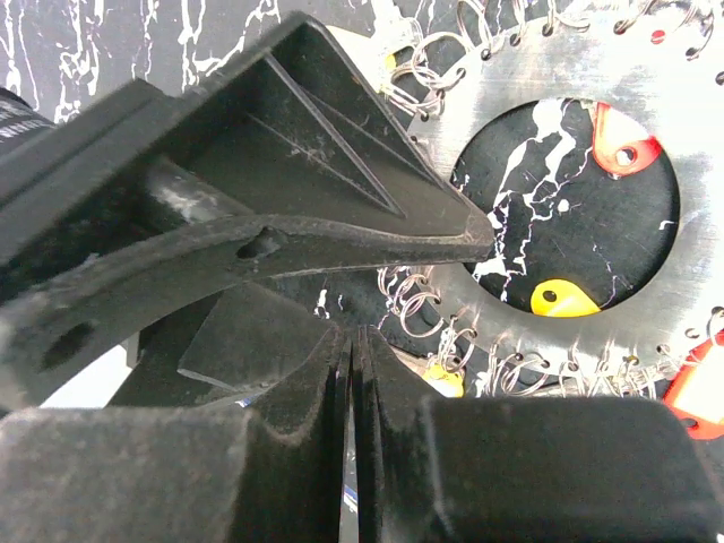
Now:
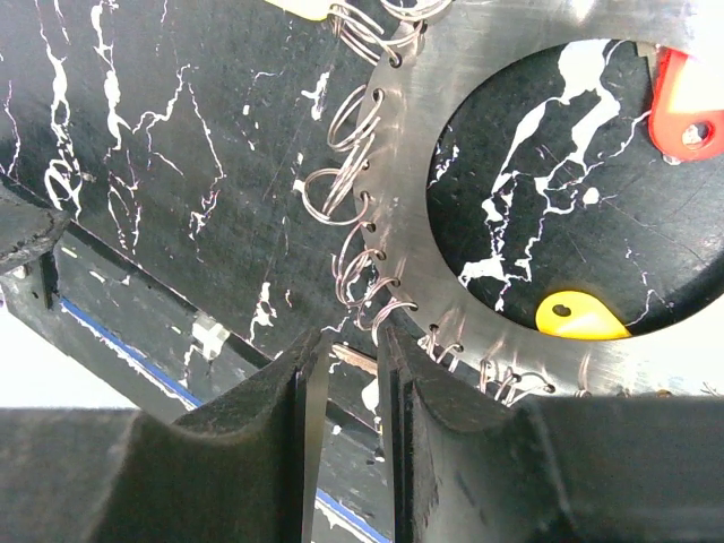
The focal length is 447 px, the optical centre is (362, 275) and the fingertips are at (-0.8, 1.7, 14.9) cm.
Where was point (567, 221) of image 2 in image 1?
[548, 225]
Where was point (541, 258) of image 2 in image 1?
[532, 255]
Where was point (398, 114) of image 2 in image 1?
[427, 153]
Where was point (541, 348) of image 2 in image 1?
[536, 329]
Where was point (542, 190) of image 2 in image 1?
[529, 203]
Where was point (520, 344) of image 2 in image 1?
[520, 326]
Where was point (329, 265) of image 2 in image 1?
[374, 272]
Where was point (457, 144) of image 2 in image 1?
[468, 173]
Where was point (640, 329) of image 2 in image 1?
[611, 309]
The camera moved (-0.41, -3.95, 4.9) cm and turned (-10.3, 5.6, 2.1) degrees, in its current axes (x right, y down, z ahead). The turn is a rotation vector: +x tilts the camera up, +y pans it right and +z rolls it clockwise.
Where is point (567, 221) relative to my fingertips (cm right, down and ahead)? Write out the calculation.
Match in image 1: (548, 225)
Lens distortion: small
With the camera's turn undone = (548, 225) rotated by (10.3, -5.6, -2.1) degrees = (501, 138)
Shift in y = 138 - 221 = -83 px
Pixels from centre = 138 - 275 = -137 px
Depth = (focal length * move down - pixels from centre * move ahead) / shift = (447 * (-3.95) - (-137) * 4.9) / (-83) = (-1765.65 - (-671.3)) / (-83) = -1094.35 / (-83) = 13.2 cm
Right of the camera = (x - centre x) * depth / focal length = (567 - 362) * 13.2 / 447 = 6.1 cm
Down from the camera = (y - centre y) * depth / focal length = (221 - 275) * 13.2 / 447 = -1.6 cm
From the fingertips = (right, down, depth) - fingertips = (6.1, -1.6, 13.2) - (-0.8, 1.7, 14.9) = (6.9, -3.3, -1.7) cm
Between the fingers? no
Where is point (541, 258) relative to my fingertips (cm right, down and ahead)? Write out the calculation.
Match in image 1: (532, 255)
Lens distortion: small
With the camera's turn undone = (532, 255) rotated by (10.3, -5.6, -2.1) degrees = (485, 169)
Shift in y = 169 - 258 = -89 px
Pixels from centre = 169 - 275 = -106 px
Depth = (focal length * move down - pixels from centre * move ahead) / shift = (447 * (-3.95) - (-106) * 4.9) / (-89) = (-1765.65 - (-519.4)) / (-89) = -1246.25 / (-89) = 14.0 cm
Right of the camera = (x - centre x) * depth / focal length = (541 - 362) * 14.0 / 447 = 5.6 cm
Down from the camera = (y - centre y) * depth / focal length = (258 - 275) * 14.0 / 447 = -0.5 cm
From the fingertips = (right, down, depth) - fingertips = (5.6, -0.5, 14.0) - (-0.8, 1.7, 14.9) = (6.4, -2.2, -0.9) cm
Between the fingers? no
